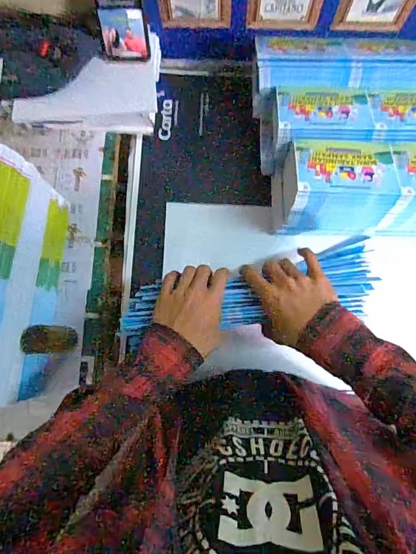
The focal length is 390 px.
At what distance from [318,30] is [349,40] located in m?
0.062

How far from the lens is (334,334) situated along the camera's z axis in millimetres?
424

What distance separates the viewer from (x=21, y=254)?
53.5cm

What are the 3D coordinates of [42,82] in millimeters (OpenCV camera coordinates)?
(-279, -330, 644)

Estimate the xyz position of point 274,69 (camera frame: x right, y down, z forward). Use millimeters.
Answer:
(113, -356, 636)

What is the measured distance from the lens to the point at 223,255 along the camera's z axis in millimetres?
726

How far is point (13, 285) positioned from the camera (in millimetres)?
525

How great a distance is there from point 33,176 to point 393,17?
0.643m

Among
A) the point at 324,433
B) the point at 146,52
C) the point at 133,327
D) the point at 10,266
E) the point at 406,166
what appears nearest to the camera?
the point at 324,433

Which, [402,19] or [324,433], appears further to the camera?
[402,19]

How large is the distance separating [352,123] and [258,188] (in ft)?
0.664

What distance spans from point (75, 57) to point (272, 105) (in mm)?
348

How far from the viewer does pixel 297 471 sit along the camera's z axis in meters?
0.325

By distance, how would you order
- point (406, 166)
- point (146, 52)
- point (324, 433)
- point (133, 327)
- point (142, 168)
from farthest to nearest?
1. point (142, 168)
2. point (146, 52)
3. point (406, 166)
4. point (133, 327)
5. point (324, 433)

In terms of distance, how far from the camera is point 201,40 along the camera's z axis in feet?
2.263

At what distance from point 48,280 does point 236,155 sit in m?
0.413

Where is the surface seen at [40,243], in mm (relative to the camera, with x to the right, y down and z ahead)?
(-250, -51, 584)

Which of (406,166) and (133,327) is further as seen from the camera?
(406,166)

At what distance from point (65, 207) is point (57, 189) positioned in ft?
0.177

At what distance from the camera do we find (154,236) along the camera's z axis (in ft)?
2.364

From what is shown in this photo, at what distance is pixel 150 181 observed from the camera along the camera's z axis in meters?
0.737

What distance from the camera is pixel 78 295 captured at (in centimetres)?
67.2
